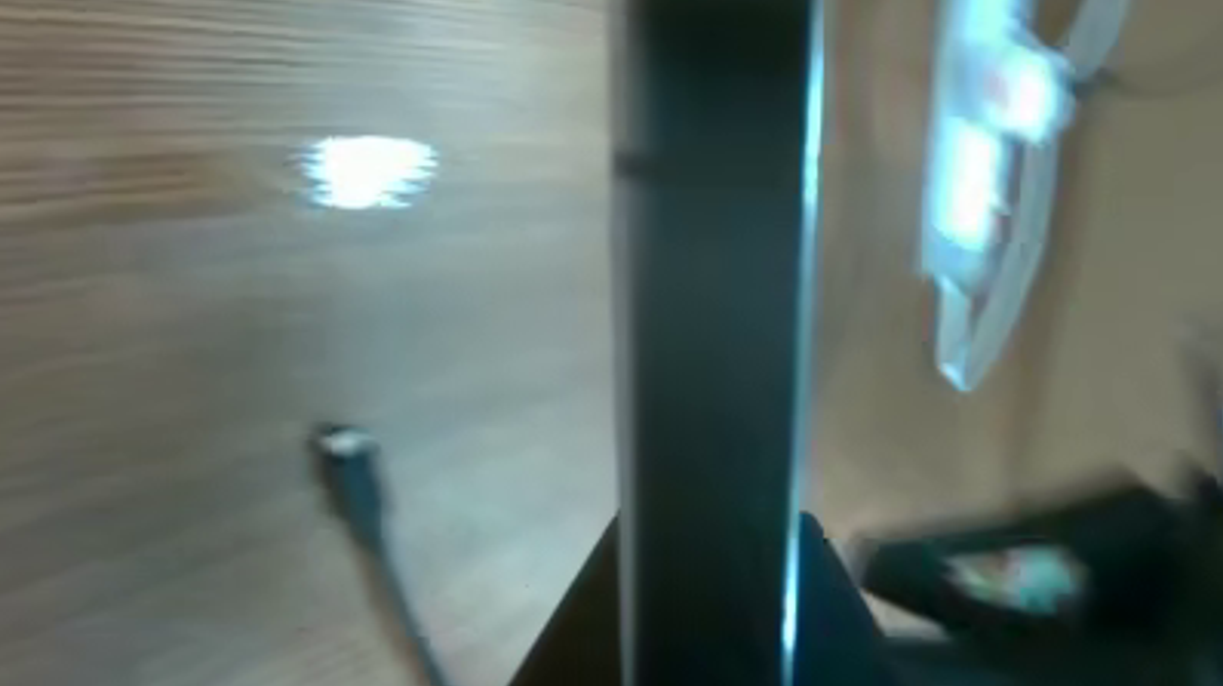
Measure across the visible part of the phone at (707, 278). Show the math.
Physical size ≈ 1.0 cm
Edge pixels: (616, 278), (809, 278)
Size in pixels = 809 - 616 = 193 px
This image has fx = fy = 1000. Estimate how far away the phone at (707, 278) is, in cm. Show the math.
Depth = focal length · physical size / size in pixels = 1000 · 1.0 / 193 = 5.2 cm
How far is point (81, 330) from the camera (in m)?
0.204
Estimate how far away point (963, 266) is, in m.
0.608
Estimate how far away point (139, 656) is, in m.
0.228
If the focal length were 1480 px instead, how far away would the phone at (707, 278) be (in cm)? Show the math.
Depth = focal length · physical size / size in pixels = 1480 · 1.0 / 193 = 7.7 cm
